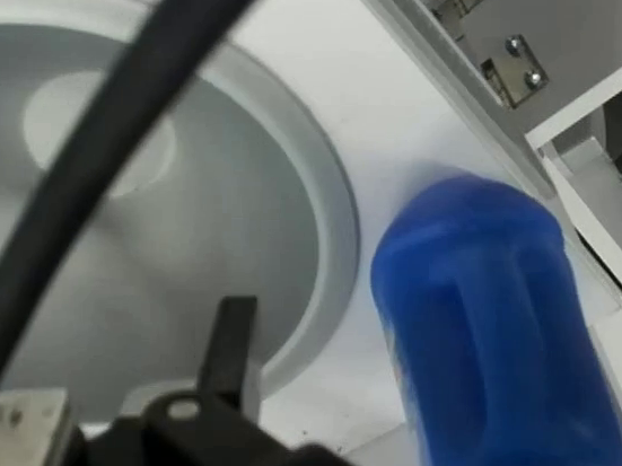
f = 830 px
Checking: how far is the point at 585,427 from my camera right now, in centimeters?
15.8 centimeters.

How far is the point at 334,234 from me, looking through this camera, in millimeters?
220 millimeters.

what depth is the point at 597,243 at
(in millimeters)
335 millimeters.

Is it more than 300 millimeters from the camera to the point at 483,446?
Nope.

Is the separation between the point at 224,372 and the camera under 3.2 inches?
Nope.

